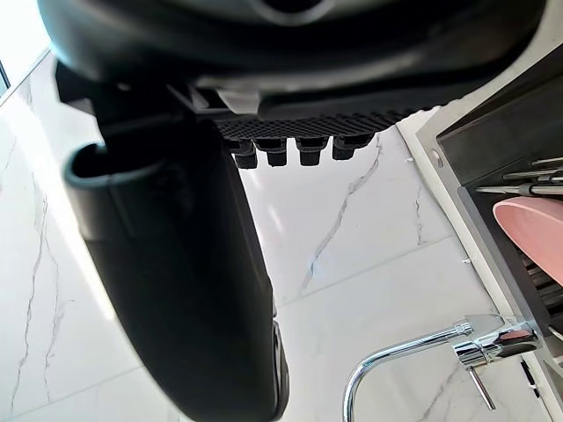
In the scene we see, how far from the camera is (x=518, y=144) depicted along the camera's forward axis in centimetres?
28.2

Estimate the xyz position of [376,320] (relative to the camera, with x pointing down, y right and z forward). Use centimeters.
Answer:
(20.3, 17.8, 51.8)

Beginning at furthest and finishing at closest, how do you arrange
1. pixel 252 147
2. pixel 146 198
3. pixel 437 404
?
pixel 437 404, pixel 252 147, pixel 146 198

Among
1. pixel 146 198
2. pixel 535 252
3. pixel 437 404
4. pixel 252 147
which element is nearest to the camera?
pixel 146 198

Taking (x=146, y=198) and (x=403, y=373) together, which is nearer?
(x=146, y=198)

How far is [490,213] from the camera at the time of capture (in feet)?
1.016

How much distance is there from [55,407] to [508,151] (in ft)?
3.515

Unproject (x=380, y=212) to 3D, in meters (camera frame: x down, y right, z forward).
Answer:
(-0.006, 0.180, 0.504)

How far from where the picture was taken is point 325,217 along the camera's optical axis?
53.3 centimetres

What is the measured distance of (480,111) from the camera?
0.272m

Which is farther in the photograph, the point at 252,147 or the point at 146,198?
the point at 252,147

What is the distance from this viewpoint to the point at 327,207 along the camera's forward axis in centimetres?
53.0

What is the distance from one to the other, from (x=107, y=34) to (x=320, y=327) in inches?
22.70

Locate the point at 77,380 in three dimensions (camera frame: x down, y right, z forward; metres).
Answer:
(0.397, -0.500, 0.639)

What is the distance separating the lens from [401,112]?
0.218 ft

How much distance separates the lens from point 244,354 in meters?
0.059

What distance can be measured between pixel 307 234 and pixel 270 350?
0.480 m

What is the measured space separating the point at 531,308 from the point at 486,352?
9.4 cm

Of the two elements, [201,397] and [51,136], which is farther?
[51,136]

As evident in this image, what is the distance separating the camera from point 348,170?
1.687ft

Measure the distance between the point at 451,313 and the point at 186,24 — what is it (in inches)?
22.82

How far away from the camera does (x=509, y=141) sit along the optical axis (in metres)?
0.286

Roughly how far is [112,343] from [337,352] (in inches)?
19.78
